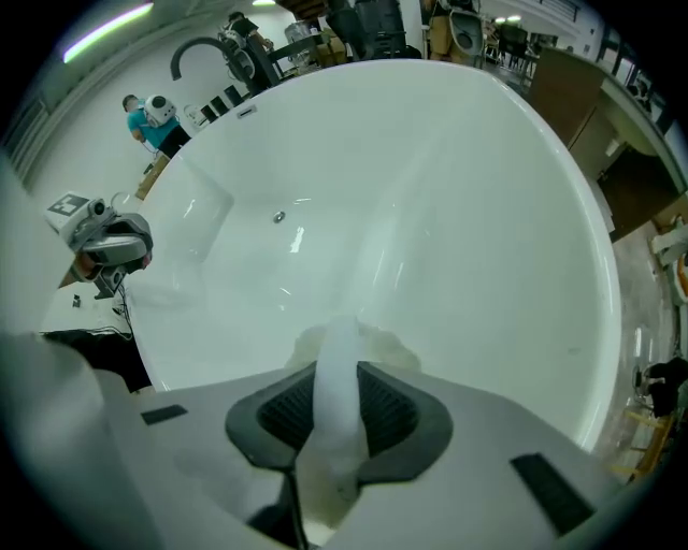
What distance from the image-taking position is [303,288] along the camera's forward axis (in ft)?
1.939

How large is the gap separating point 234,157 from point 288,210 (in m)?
0.368

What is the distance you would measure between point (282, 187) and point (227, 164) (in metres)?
0.339

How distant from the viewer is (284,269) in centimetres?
63.5

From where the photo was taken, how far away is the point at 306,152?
1.551ft

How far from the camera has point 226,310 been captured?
2.119 ft

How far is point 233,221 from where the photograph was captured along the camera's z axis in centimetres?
80.6

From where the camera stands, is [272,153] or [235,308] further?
[235,308]

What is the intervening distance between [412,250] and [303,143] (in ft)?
1.682

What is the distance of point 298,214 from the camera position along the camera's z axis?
2.293 ft

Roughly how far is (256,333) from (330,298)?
0.338m

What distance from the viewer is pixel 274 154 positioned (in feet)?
1.672

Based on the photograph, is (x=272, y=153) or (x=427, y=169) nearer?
(x=427, y=169)

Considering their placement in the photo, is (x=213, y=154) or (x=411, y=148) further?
(x=213, y=154)

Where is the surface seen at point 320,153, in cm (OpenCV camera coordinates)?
(-7.9, -43.8, 46.5)

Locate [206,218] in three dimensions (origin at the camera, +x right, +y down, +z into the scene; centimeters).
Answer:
(-85.0, -39.3, 79.5)

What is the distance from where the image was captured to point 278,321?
0.578m
